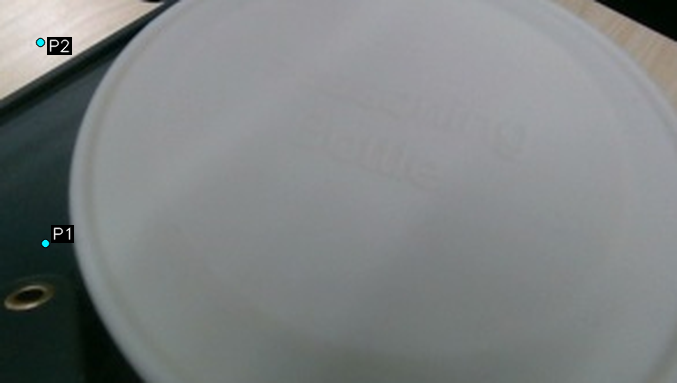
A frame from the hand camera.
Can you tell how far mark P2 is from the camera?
~32.7 centimetres

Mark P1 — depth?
~25.1 centimetres

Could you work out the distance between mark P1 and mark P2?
~16.2 centimetres

